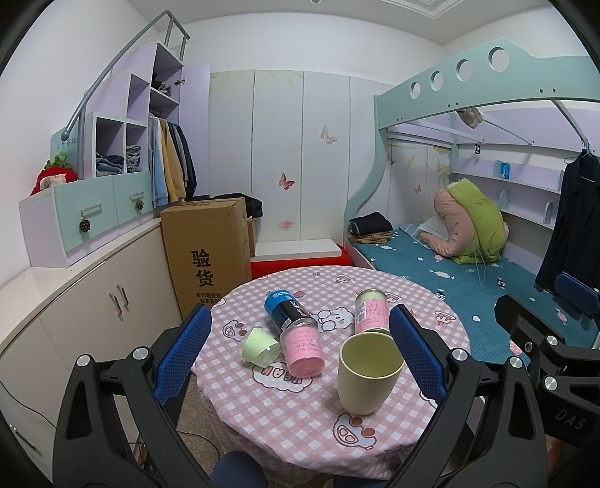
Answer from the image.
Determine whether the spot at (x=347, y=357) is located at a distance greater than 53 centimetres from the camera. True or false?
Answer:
False.
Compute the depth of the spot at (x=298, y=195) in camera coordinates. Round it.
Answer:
182 centimetres.
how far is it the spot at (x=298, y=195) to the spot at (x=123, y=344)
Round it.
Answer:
157 centimetres.
